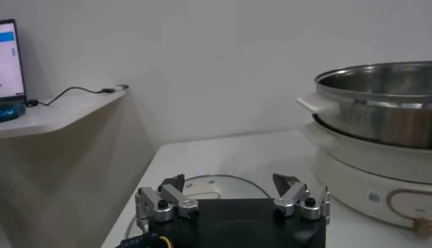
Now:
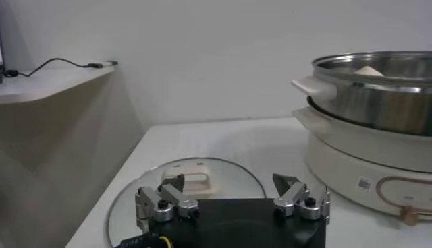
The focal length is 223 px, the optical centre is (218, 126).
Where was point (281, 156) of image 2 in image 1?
[290, 170]
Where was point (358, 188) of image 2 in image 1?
[368, 201]
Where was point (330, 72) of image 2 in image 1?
[332, 90]
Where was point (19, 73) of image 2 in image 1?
[39, 102]
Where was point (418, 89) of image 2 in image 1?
[420, 106]
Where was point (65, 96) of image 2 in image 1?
[79, 120]
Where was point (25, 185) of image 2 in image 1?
[43, 207]
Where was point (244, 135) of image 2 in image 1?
[253, 150]
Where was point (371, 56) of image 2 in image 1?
[372, 68]
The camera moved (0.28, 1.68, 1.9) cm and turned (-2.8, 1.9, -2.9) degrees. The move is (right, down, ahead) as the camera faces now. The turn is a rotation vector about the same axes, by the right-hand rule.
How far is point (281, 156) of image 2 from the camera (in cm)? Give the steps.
Same point in image 1: (290, 170)
Lens distortion: small
With the camera's turn undone = (290, 170) rotated by (2.8, -1.9, 2.9) degrees = (279, 162)
Disparity in y = 162 - 156 = 6 px, too small to triangulate
Estimated depth: about 53.6 cm
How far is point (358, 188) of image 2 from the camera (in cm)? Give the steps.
Same point in image 1: (368, 201)
Lens distortion: small
With the camera's turn undone = (368, 201) rotated by (2.8, -1.9, 2.9) degrees = (352, 195)
Disparity in y = 195 - 188 = 7 px, too small to triangulate
Estimated depth: about 35.2 cm
